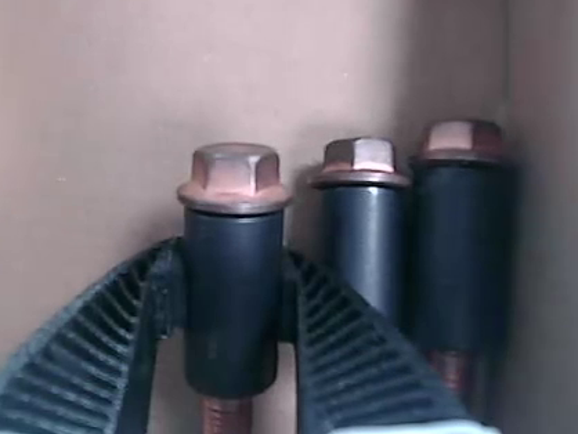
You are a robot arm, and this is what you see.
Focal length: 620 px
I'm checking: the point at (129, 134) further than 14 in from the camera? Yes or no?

no

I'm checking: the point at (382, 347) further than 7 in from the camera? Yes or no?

no

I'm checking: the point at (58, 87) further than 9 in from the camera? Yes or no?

no

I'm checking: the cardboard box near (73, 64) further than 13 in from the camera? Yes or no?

no

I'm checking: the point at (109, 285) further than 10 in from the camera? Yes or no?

no

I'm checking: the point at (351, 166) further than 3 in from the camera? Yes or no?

yes

